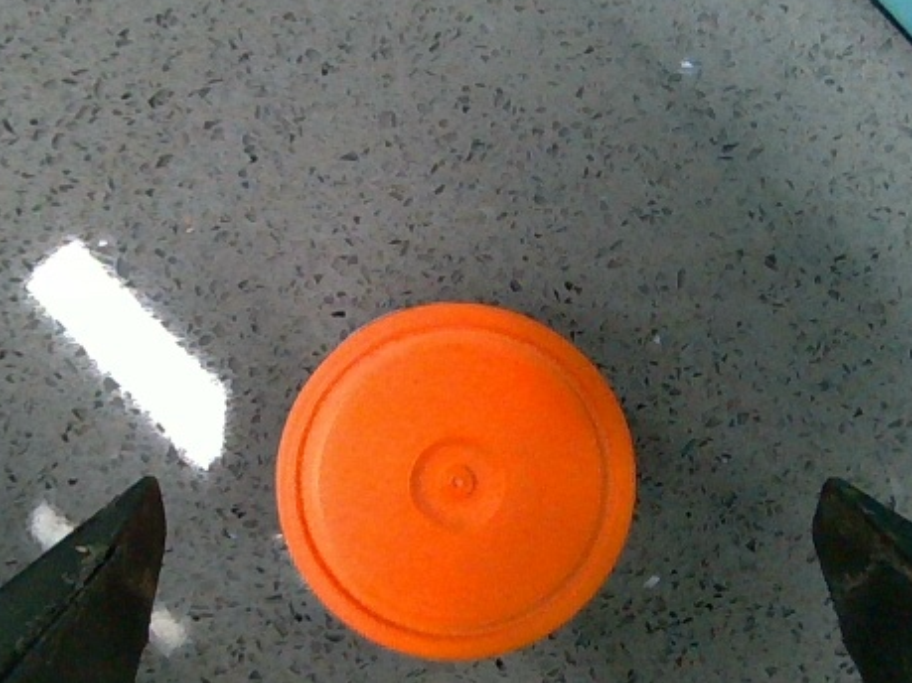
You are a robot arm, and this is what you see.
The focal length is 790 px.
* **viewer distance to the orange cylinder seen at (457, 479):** 4in
